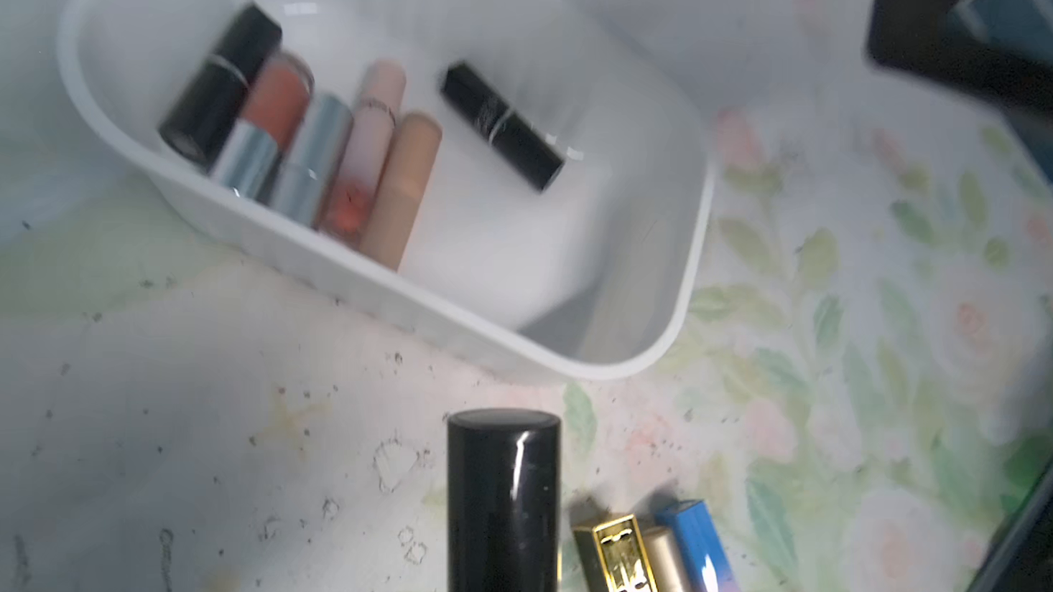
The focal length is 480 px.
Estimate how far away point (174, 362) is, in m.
0.204
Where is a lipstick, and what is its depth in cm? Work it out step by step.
Location: (466, 91)
Opposite edges: (447, 72), (553, 178)
Span in pixels = √((553 - 447)² + (178 - 72)²) = 150 px
Physical span ≈ 7.6 cm
Distance = focal length · physical span / span in pixels = 480 · 7.6 / 150 = 24.3 cm
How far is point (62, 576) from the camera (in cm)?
17.7
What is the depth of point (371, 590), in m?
0.206
